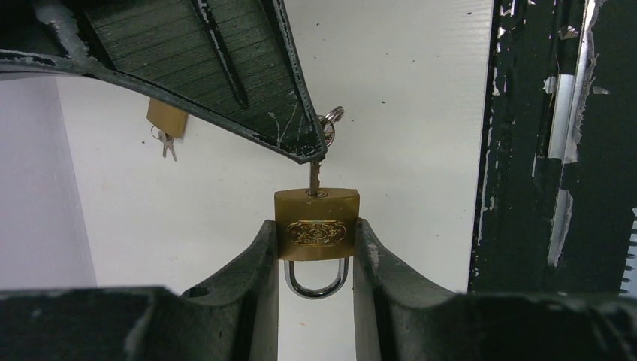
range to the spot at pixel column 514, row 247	309 mm
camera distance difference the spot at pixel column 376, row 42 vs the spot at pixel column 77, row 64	234 mm
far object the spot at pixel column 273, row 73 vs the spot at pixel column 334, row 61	the spot at pixel column 334, row 61
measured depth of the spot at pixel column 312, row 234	140 mm
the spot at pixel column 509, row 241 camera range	310 mm
